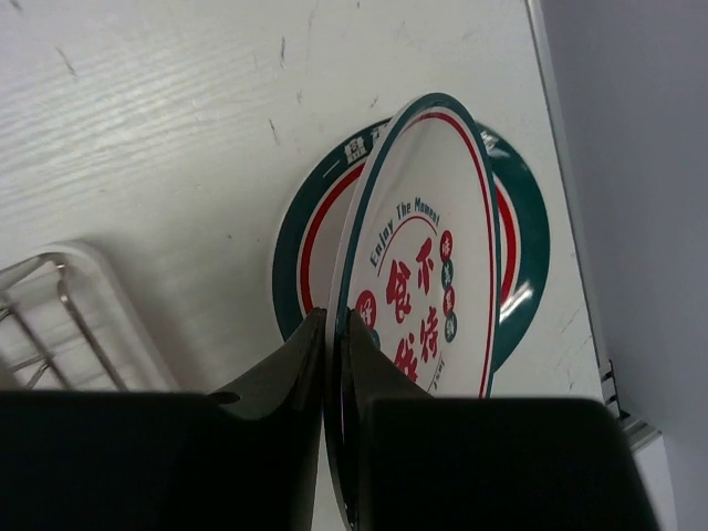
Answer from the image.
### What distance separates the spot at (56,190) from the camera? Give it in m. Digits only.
0.219

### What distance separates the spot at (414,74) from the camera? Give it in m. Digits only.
0.269

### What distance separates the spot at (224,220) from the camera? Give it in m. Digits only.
0.251

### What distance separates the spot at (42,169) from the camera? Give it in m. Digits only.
0.215

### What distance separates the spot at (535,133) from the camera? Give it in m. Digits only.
0.308

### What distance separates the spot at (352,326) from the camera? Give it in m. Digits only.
0.124

